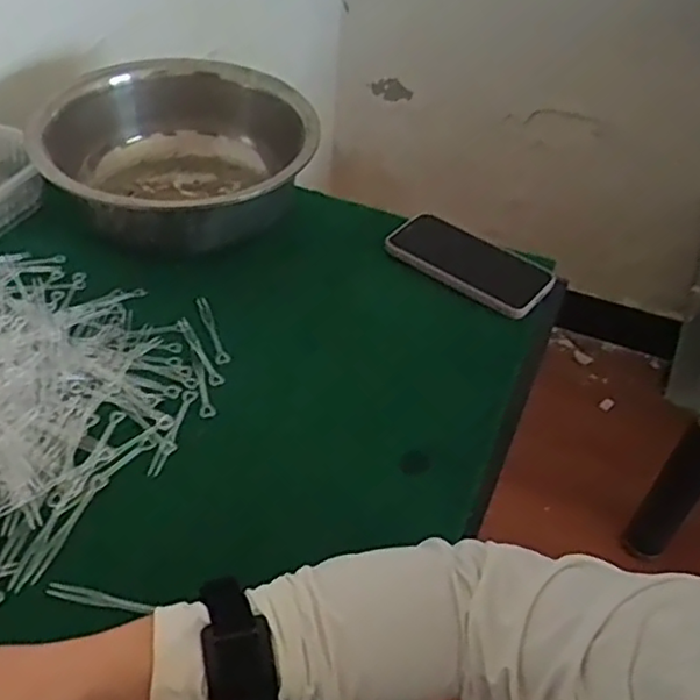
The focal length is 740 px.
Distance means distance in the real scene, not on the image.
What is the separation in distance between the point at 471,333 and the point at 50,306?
367 millimetres

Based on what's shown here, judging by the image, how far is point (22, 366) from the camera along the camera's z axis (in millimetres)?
576

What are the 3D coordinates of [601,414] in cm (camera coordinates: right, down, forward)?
(53.8, 13.8, 159.3)

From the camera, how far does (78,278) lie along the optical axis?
0.673 metres

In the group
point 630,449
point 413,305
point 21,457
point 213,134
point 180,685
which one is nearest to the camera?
point 180,685

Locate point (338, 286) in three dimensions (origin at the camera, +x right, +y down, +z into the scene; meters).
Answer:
(-0.010, -0.058, 0.684)

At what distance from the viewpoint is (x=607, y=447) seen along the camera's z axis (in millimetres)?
1609

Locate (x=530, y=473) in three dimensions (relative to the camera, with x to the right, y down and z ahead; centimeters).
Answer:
(39.0, 26.7, 160.8)

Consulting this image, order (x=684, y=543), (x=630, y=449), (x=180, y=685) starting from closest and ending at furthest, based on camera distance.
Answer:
(x=180, y=685) < (x=684, y=543) < (x=630, y=449)

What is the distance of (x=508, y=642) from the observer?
37.5cm

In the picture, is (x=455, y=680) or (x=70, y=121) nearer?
(x=455, y=680)

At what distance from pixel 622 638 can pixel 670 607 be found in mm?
26

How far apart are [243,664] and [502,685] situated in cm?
13.4

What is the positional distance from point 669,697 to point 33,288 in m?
0.579

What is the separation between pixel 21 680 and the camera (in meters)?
0.367

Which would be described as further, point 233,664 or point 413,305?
point 413,305

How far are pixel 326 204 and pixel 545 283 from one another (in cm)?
22.9

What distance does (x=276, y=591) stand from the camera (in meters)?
0.407

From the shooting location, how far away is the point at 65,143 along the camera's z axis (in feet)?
2.271

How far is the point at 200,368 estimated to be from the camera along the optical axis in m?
0.608

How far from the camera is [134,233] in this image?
68.6 centimetres

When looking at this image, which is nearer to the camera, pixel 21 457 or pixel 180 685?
pixel 180 685

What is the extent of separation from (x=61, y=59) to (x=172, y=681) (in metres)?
0.753
